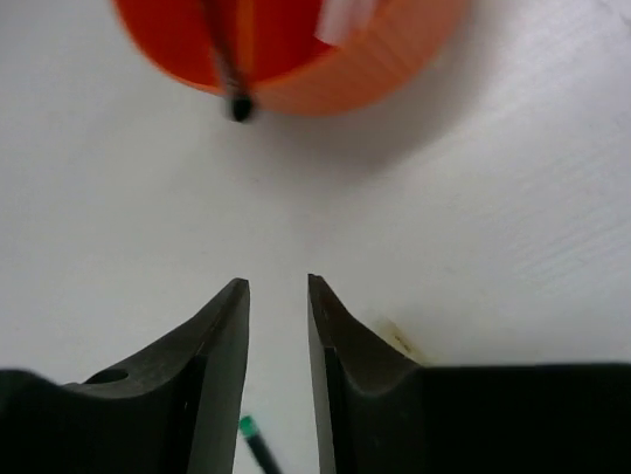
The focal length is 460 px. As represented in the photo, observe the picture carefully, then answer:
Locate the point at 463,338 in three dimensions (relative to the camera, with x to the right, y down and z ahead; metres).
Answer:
(0.073, 0.050, 0.233)

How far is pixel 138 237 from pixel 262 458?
0.17 meters

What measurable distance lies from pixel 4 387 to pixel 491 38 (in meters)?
0.24

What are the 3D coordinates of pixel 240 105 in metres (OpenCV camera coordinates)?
(-0.024, -0.041, 0.144)

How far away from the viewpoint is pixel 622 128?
20.0 centimetres

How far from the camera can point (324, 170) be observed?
0.26m

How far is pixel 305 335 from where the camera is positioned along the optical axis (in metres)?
0.27

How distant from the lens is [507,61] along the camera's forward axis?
0.708 ft

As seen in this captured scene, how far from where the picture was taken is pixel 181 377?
73 mm

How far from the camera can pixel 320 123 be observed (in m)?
0.26

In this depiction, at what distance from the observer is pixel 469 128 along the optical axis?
22.5 cm

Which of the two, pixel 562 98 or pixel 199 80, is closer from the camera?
pixel 199 80

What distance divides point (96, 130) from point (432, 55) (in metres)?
0.24

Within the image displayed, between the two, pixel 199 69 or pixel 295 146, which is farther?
pixel 295 146

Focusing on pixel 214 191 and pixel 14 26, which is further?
pixel 14 26

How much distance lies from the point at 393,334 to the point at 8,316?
1.115ft

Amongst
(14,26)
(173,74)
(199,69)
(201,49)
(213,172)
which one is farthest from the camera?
(14,26)

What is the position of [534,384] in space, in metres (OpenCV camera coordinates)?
(0.016, 0.011, 0.034)

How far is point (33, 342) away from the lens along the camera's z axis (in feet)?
1.23

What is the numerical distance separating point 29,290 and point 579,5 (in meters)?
0.42

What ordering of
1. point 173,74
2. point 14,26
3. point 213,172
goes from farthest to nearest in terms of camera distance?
1. point 14,26
2. point 213,172
3. point 173,74

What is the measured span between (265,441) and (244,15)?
0.785 feet

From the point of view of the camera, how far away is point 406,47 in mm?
178
